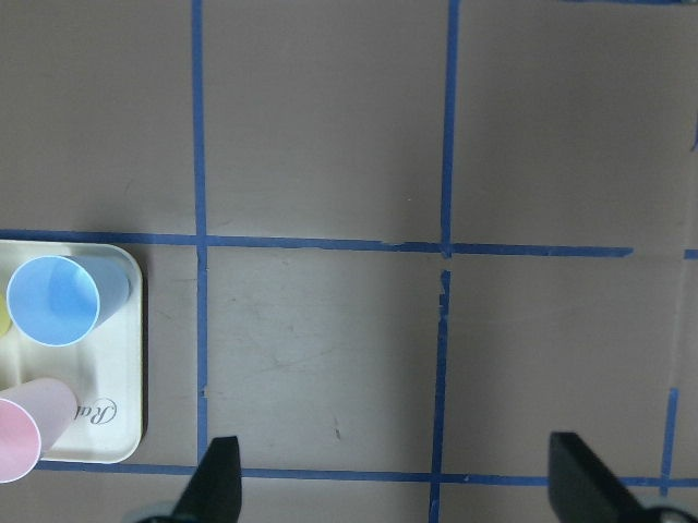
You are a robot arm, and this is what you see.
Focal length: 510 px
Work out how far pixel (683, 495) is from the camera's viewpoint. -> Around 53.2 centimeters.
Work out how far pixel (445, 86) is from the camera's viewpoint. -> Around 48.3 centimeters.
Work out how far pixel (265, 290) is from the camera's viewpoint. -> Around 50.4 centimeters.
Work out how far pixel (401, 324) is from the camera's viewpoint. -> Around 50.9 centimeters.
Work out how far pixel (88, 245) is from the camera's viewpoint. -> Around 49.1 centimeters.
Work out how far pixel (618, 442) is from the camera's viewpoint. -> Around 52.4 centimeters.
